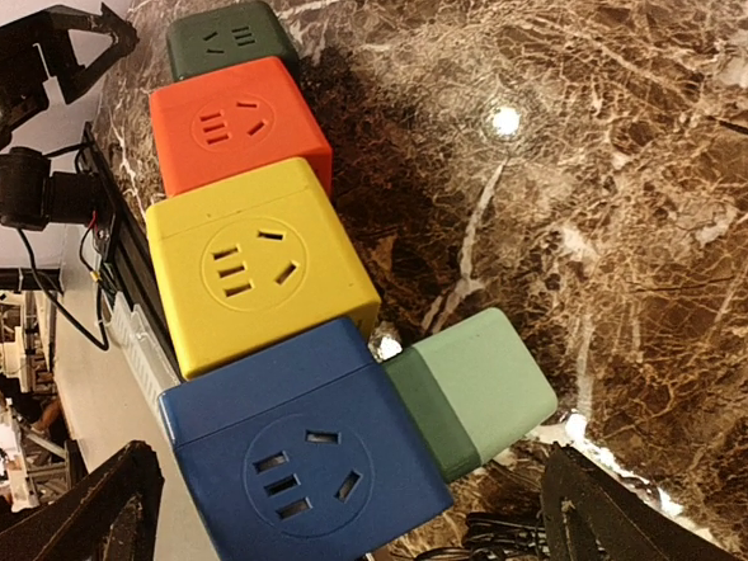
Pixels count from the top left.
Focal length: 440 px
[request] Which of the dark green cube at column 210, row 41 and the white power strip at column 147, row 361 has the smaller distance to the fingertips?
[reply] the dark green cube
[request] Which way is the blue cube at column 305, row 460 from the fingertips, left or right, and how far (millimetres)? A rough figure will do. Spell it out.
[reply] left by fourteen millimetres
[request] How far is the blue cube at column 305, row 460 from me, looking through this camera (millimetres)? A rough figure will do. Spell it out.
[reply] ninety-six millimetres
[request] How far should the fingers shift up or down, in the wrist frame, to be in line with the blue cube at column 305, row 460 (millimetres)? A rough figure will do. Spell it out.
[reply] up by two millimetres
